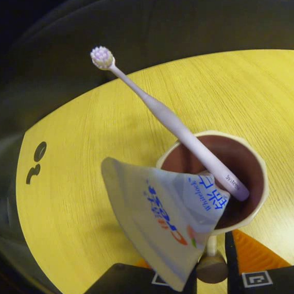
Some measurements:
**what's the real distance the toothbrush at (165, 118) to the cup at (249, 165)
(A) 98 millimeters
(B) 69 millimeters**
B

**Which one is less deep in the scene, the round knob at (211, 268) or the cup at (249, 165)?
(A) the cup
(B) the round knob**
B

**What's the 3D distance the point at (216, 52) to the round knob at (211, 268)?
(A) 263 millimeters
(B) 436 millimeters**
B

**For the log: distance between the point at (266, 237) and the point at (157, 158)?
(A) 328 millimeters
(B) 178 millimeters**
B

